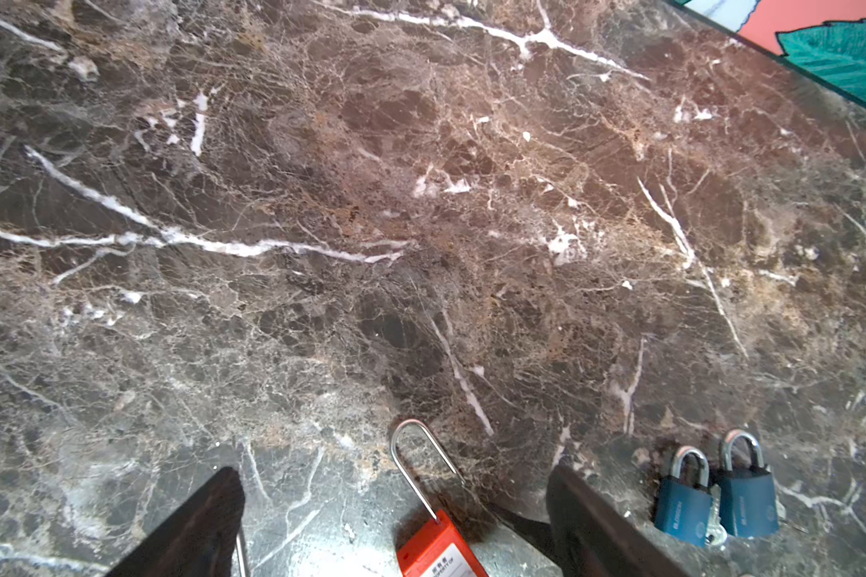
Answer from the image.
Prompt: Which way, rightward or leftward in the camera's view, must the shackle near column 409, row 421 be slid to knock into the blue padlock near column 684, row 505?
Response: rightward

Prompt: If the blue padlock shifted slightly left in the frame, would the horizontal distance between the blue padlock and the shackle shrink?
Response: yes

